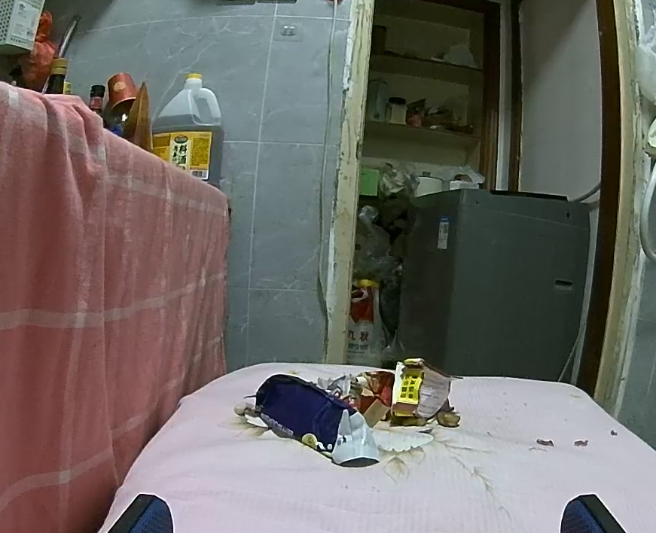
<question>Do you have the crumpled purple wrapper in sight? (yes/no)</question>
<answer>yes</answer>
<question>Find the open doorway. Give the pixel, then the depth in mm.</question>
<answer>x=480, y=161, 2197 millimeters</answer>
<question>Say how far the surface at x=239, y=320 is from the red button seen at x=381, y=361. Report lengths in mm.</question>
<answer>not in the image</answer>
<question>Distance from camera: which is greater, the surface at x=266, y=315 or the surface at x=578, y=239?</question>
<answer>the surface at x=578, y=239</answer>
<question>Give a pixel on the grey machine, and its distance along the optical axis in mm.</question>
<answer>x=499, y=281, 1326 millimeters</answer>
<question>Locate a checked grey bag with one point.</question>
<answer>not in the image</answer>
<question>Point to a big oil jug.</question>
<answer>x=188, y=131</answer>
